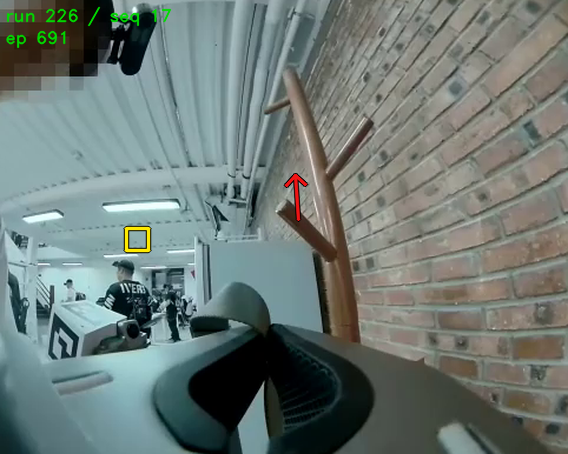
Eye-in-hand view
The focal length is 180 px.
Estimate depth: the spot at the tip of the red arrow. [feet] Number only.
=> 3.9
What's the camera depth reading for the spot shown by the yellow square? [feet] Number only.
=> 11.6
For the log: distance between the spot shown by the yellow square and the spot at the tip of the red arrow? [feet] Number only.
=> 14.3
